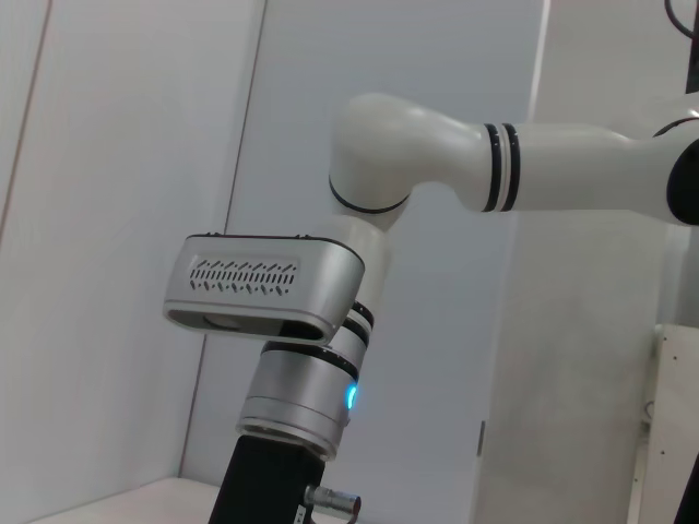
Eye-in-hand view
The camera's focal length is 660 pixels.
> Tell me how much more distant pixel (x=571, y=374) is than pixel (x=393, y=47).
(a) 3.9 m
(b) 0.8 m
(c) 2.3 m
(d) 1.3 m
(b) 0.8 m
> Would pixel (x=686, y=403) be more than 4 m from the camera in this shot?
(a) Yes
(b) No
(b) No
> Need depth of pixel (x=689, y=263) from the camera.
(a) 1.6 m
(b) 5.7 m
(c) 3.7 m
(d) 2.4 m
(d) 2.4 m
